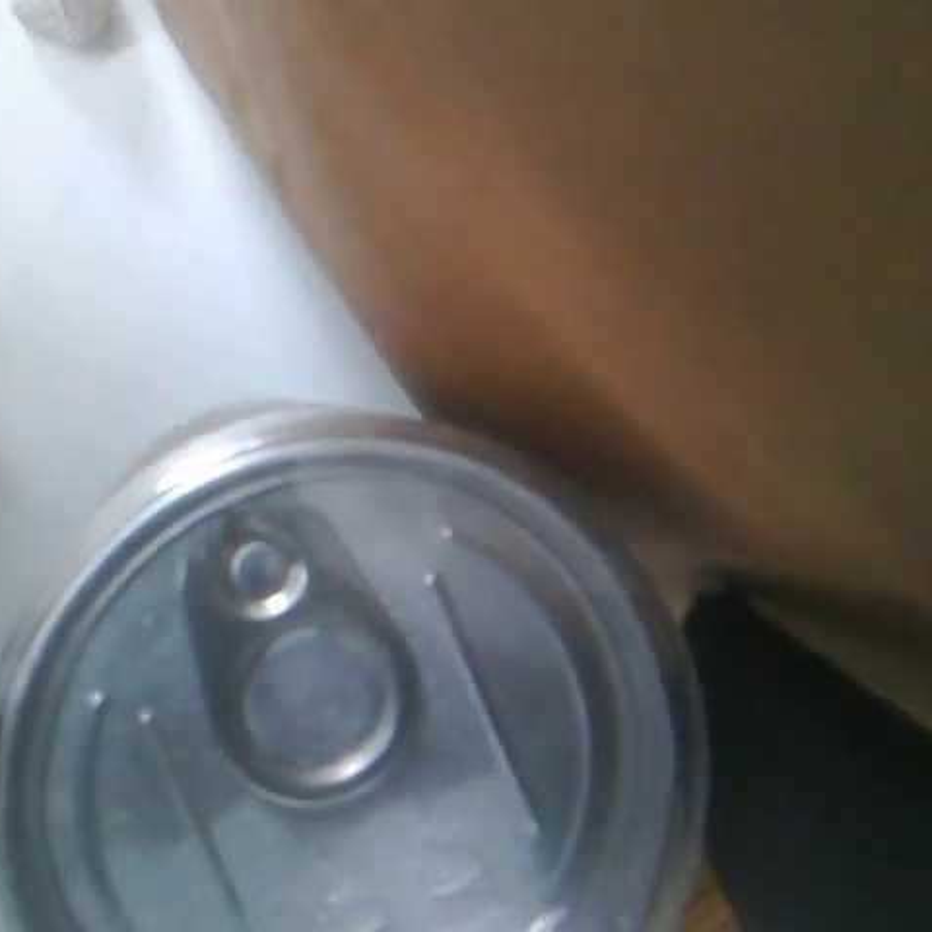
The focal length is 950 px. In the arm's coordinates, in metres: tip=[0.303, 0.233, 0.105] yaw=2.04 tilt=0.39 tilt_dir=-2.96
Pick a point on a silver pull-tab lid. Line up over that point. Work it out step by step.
Silver pull-tab lid: pixel (344, 680)
Where the gripper would land: (336, 676)
Offset right in the picture ~ -0.004 m
Offset up in the picture ~ 0.006 m
Picture right, in the arm's axes = (cos(yaw), sin(yaw)) = (cos(2.04), sin(2.04)) = (-0.452, 0.892)
Picture up, in the arm's axes = (-sin(yaw), cos(yaw)) = (-0.892, -0.452)
Move = offset right * picture right + offset up * picture up = -0.004 * (-0.452, 0.892) + 0.006 * (-0.892, -0.452) = (-0.004, -0.006) m
Goal = tip + move = (0.303, 0.233) + (-0.004, -0.006) = (0.299, 0.227) m
Distance to move = sqrt((-0.004)**2 + (-0.006)**2) = 0.007 m
Lined up before moving (within 0.02 m)? 0.007 < 0.02, so yes
